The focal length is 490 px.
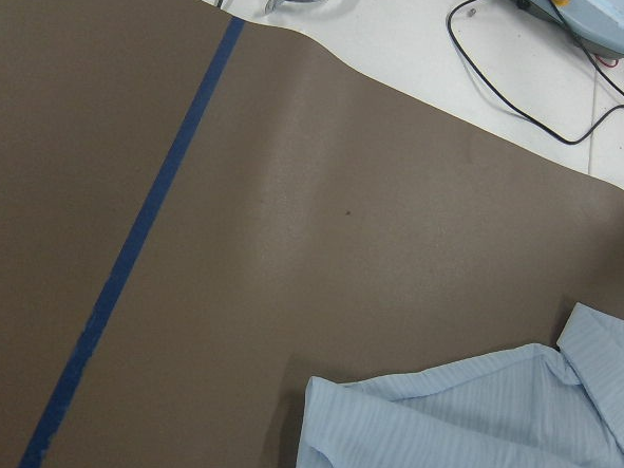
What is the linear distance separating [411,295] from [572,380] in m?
0.132

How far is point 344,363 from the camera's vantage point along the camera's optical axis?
0.302 m

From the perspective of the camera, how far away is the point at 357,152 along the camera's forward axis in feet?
1.172

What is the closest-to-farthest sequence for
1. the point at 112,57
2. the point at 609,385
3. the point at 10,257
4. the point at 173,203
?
the point at 10,257
the point at 173,203
the point at 112,57
the point at 609,385

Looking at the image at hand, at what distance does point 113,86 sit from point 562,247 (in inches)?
13.62

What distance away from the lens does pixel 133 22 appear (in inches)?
13.34

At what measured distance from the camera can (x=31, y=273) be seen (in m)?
0.268

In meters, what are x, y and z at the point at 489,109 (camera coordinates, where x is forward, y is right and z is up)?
(0.554, 0.199, 0.140)

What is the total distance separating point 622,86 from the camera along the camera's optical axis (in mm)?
632

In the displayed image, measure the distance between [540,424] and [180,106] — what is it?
321 millimetres

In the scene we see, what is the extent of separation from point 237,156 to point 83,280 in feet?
0.400

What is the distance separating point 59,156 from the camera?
0.294 meters

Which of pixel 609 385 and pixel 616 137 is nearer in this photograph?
pixel 609 385

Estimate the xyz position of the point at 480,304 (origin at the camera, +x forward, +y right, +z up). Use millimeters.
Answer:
(345, 119, -50)

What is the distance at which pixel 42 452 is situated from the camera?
24.2cm

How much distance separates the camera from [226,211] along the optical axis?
313 mm

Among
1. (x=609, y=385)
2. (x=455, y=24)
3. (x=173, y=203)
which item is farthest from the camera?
(x=455, y=24)

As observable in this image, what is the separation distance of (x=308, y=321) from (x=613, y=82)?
56.3cm

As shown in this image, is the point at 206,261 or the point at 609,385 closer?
the point at 206,261

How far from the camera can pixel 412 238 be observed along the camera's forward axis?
346mm

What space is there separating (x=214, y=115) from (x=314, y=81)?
0.082 metres

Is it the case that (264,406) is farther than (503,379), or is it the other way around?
(503,379)

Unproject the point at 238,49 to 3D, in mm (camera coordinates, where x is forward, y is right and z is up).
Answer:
(356, -53, 133)
